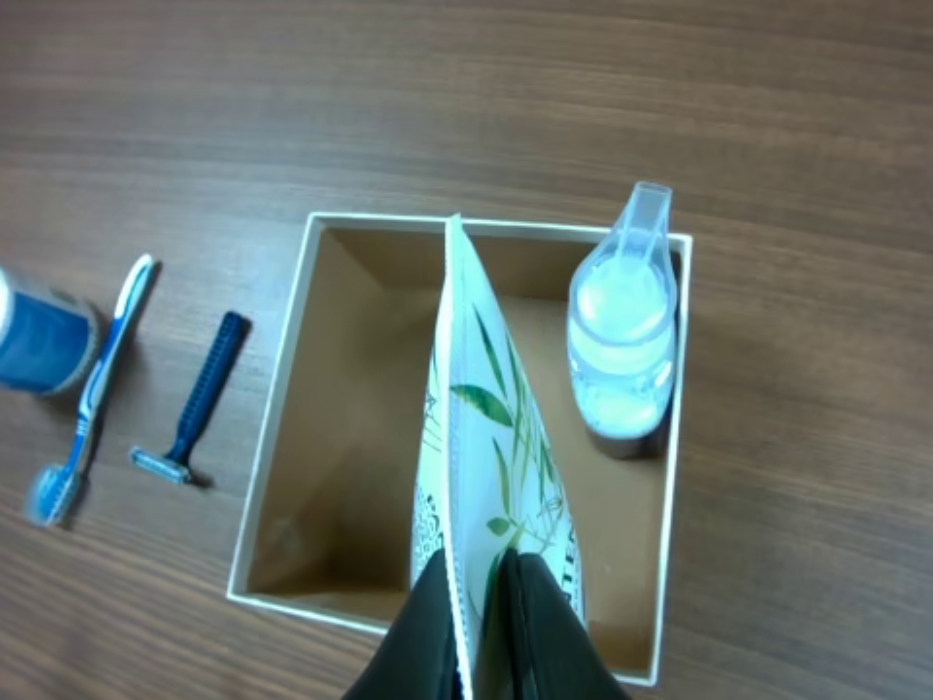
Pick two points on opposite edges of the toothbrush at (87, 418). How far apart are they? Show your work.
True span ≈ 18.9 cm
Edges: (39, 525), (158, 263)
Span in pixels = √((158 − 39)² + (525 − 263)²) = 288 px
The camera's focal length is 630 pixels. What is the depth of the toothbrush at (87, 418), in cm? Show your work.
Distance = focal length × true span / span in pixels = 630 × 18.9 / 288 = 41.3 cm
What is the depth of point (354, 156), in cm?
43.8
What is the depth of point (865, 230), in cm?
36.4
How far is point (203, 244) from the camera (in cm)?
44.3
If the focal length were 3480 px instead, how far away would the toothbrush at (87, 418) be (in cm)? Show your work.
Distance = focal length × true span / span in pixels = 3480 × 18.9 / 288 = 228.4 cm
